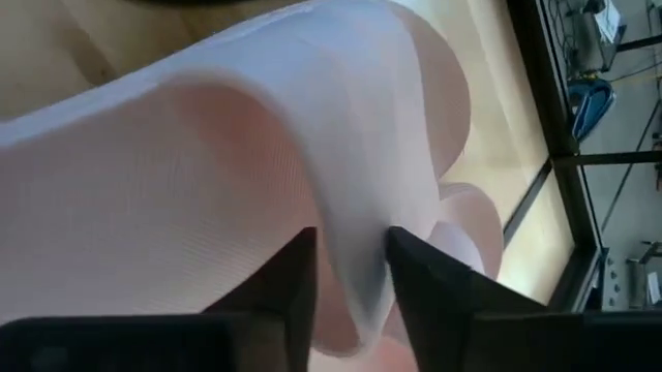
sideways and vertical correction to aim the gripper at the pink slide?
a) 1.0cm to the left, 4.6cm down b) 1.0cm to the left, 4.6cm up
b
